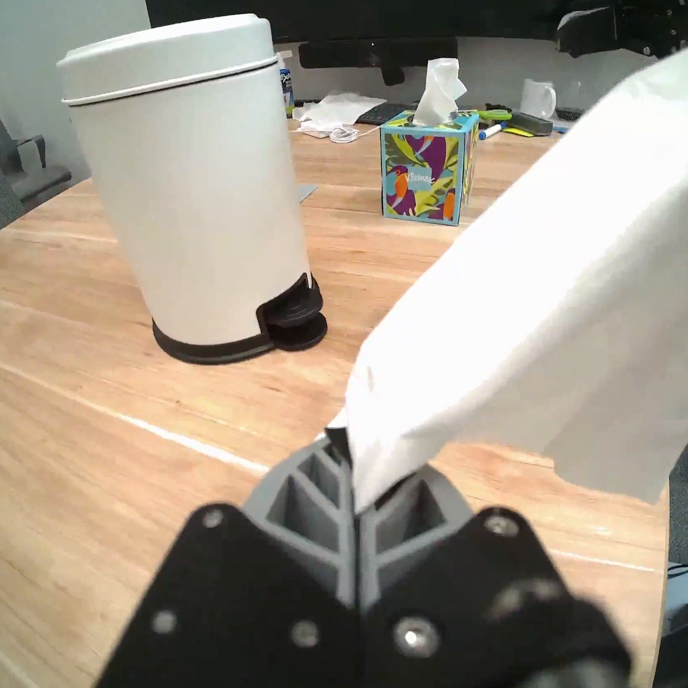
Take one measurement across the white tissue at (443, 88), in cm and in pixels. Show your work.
Physical span ≈ 8.1 cm
Edge pixels: (433, 125), (452, 58)
Span in pixels = √((452 - 433)² + (125 - 58)²) = 70 px
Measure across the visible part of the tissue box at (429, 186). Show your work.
Physical span ≈ 12.8 cm
Edge pixels: (429, 126), (429, 222)
Span in pixels = 222 - 126 = 96 px
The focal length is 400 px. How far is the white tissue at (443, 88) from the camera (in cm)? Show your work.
Depth = focal length · physical span / span in pixels = 400 · 8.1 / 70 = 46.3 cm
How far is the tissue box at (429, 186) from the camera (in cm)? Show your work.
Depth = focal length · physical span / span in pixels = 400 · 12.8 / 96 = 53.3 cm
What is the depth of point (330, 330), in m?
0.405
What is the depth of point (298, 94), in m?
1.343
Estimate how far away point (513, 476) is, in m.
0.274
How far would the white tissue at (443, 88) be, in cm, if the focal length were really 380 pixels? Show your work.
Depth = focal length · physical span / span in pixels = 380 · 8.1 / 70 = 44.0 cm
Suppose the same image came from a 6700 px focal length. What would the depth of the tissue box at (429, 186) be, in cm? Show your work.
Depth = focal length · physical span / span in pixels = 6700 · 12.8 / 96 = 893.3 cm
